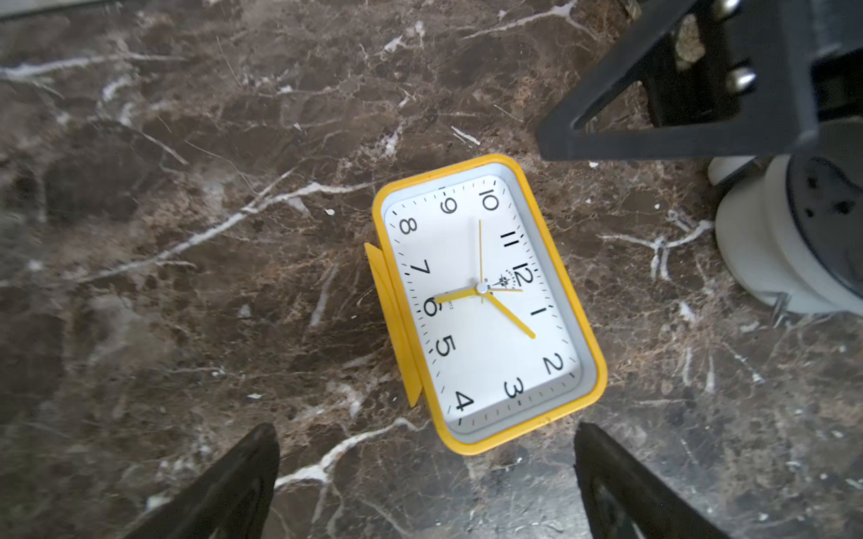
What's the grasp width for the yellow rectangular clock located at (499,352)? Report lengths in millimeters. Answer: About 108 mm
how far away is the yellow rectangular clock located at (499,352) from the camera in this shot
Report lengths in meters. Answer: About 0.173 m
